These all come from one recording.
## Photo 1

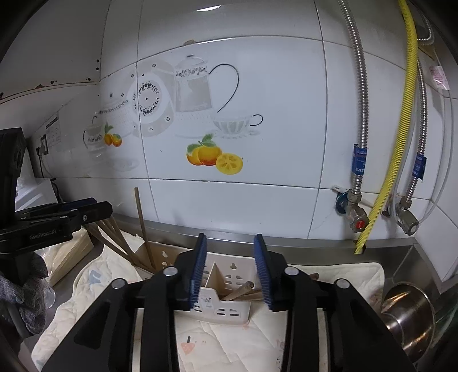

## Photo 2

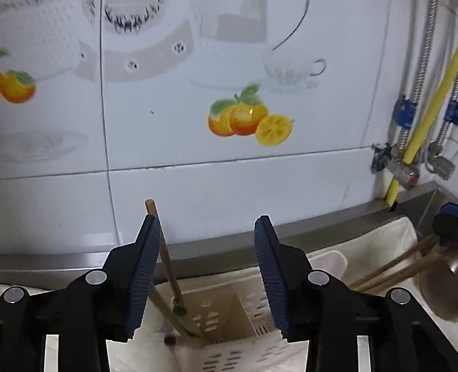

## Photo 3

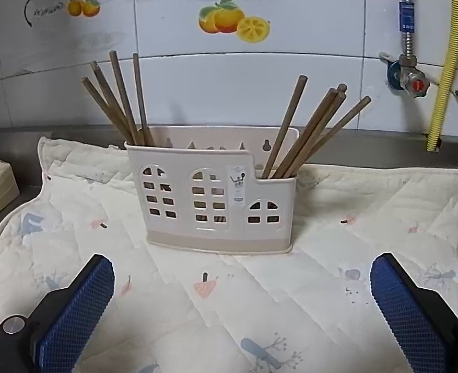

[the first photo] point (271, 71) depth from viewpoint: 20.9 cm
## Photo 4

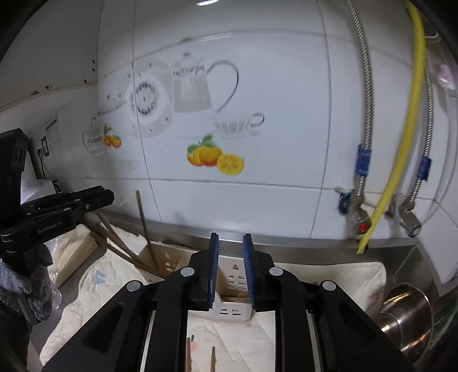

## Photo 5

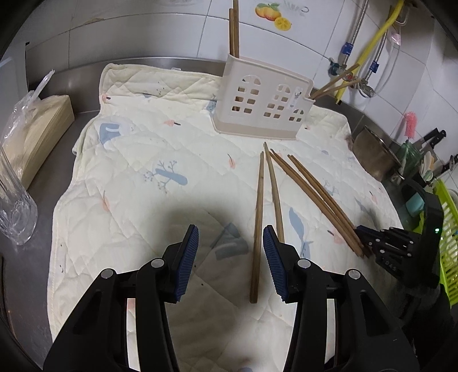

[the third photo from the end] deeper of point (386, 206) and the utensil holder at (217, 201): point (386, 206)
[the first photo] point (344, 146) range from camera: 23.0 cm
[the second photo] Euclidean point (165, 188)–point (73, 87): 14.1 cm
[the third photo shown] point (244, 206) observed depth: 36.4 cm
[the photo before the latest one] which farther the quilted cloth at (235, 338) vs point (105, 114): point (105, 114)
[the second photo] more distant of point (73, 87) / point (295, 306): point (73, 87)
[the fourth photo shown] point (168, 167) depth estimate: 32.0 cm
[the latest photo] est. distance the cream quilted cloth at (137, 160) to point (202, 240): 14.6 cm
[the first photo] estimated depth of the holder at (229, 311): 23.6 cm
